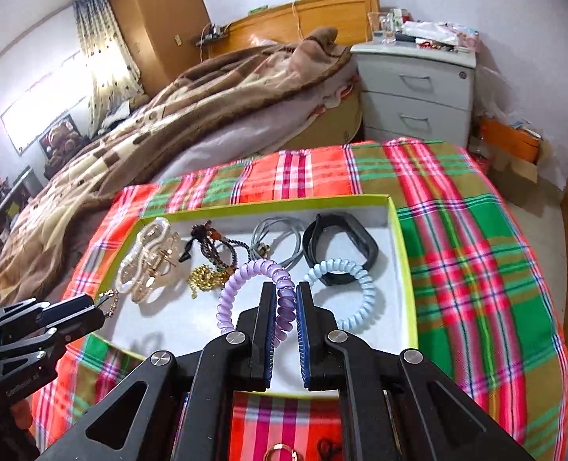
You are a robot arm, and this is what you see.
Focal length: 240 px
Prompt: nearer the camera? pixel (x=482, y=152) or pixel (x=338, y=188)
Reply in plain English.
Response: The nearer to the camera, of pixel (x=482, y=152) and pixel (x=338, y=188), is pixel (x=338, y=188).

Prompt: nearer the camera? pixel (x=186, y=299) or pixel (x=239, y=200)
Reply in plain English.
Response: The nearer to the camera, of pixel (x=186, y=299) and pixel (x=239, y=200), is pixel (x=186, y=299).

Prompt: nearer the camera? pixel (x=301, y=187) or pixel (x=299, y=82)
Reply in plain English.
Response: The nearer to the camera, of pixel (x=301, y=187) and pixel (x=299, y=82), is pixel (x=301, y=187).

Prompt: Please report the distance between the lens and pixel (x=121, y=121). [centimetres] Reply in plain English.
Response: Seen from the camera, pixel (x=121, y=121) lies at a depth of 171.7 centimetres.

Prompt: Any idea how far pixel (x=338, y=188) is from pixel (x=186, y=299)? [centimetres] Reply in plain English.
Response: The 3D distance between pixel (x=338, y=188) and pixel (x=186, y=299) comes to 18.3 centimetres.

